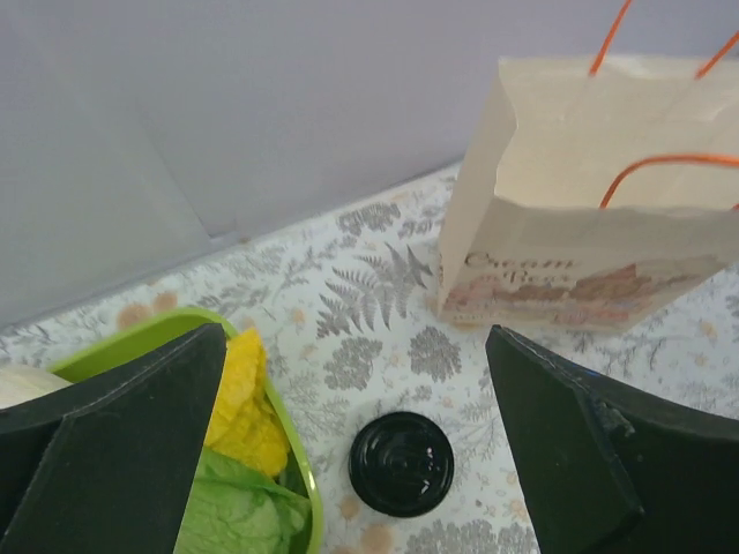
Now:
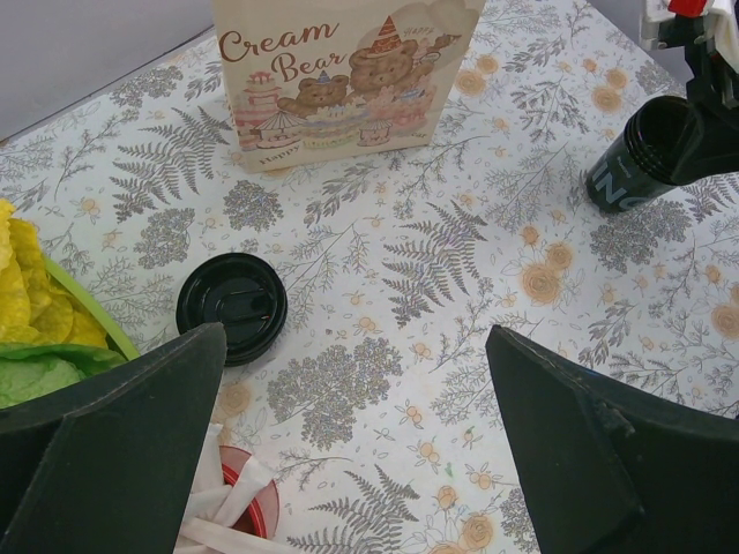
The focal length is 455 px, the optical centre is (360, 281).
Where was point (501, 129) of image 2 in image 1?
[707, 335]
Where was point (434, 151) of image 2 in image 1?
[626, 342]
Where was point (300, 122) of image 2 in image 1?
[505, 304]
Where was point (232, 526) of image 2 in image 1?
out of view
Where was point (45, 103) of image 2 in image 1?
[286, 217]
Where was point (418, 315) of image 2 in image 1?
hidden
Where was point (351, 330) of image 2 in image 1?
[501, 509]
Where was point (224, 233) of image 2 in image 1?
[403, 374]
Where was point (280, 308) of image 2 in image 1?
[445, 479]
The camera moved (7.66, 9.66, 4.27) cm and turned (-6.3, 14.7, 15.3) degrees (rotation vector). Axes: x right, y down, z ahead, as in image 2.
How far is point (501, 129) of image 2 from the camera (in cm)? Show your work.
Same point in image 1: (707, 335)
Lens distortion: small
Corrected for the turn = (707, 335) rotated by (6.3, -14.7, -15.3) degrees = (547, 215)
Shift in y = 215 - 129 = 86 px
Pixels from centre = 215 - 281 = -66 px
Depth = (focal length × move down - pixels from centre × move ahead) / shift = (455 × 9.66 - (-66) × 4.27) / 86 = (4395.3 - (-281.82)) / 86 = 4677.12 / 86 = 54.4 cm
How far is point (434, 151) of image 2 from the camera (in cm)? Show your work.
Same point in image 1: (626, 342)
Lens distortion: small
Corrected for the turn = (626, 342) rotated by (6.3, -14.7, -15.3) degrees = (487, 238)
Shift in y = 238 - 151 = 87 px
Pixels from centre = 238 - 281 = -43 px
Depth = (focal length × move down - pixels from centre × move ahead) / shift = (455 × 9.66 - (-43) × 4.27) / 87 = (4395.3 - (-183.61)) / 87 = 4578.91 / 87 = 52.6 cm
